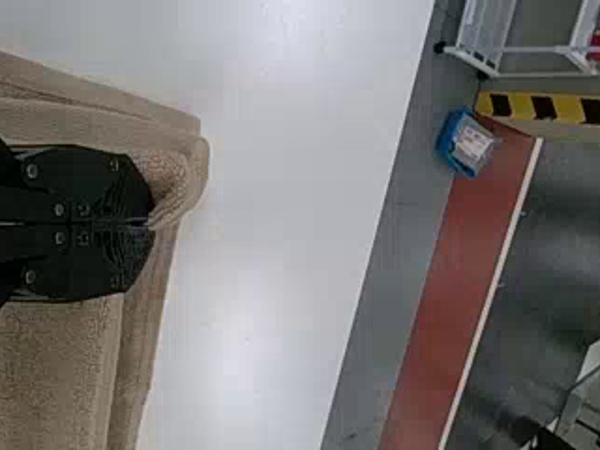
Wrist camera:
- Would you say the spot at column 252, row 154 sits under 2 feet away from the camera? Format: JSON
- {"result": true}
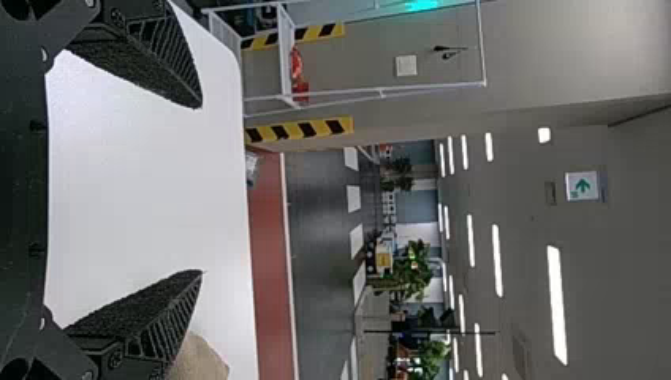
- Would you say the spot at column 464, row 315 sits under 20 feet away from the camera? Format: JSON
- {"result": false}
